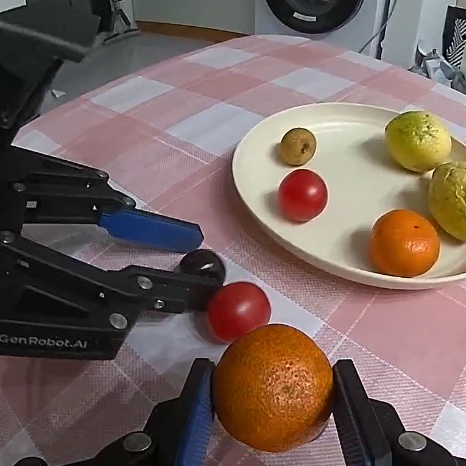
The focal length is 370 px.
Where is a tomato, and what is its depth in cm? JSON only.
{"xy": [304, 193], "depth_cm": 21.4}
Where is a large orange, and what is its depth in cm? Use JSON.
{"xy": [273, 377], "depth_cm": 10.5}
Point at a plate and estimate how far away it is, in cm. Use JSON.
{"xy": [368, 184], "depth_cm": 26.0}
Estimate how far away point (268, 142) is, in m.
0.275
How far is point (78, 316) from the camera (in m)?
0.120
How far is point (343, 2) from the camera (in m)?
1.109
